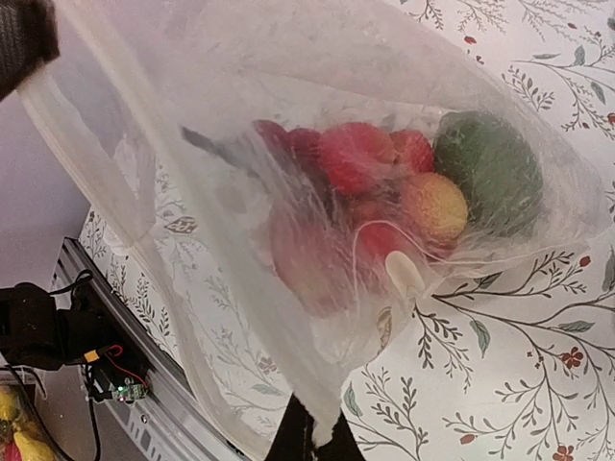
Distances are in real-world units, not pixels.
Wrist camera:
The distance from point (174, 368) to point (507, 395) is 0.30 meters.
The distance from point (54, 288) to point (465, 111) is 0.64 meters.
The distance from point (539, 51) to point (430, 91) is 0.12 meters.
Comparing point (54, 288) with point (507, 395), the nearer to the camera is point (507, 395).
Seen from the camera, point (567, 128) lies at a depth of 0.19 meters.
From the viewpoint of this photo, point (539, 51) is 0.21 meters away.
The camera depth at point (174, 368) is 0.30 meters.
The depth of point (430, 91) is 0.24 meters.
